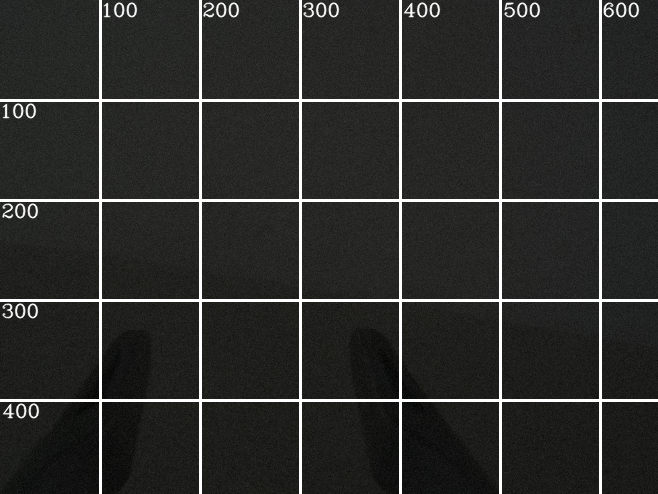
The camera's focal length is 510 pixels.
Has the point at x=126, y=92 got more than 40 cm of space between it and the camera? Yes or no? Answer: Yes.
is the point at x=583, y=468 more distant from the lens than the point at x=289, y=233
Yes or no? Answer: No.
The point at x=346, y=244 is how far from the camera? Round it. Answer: 63 cm.
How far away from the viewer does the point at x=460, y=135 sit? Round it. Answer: 58 cm.
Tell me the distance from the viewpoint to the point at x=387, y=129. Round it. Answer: 58 cm.
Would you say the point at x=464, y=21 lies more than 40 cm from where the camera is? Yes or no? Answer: Yes.
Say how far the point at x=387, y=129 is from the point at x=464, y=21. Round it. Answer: 13 cm.
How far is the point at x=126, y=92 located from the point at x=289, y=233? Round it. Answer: 25 cm.
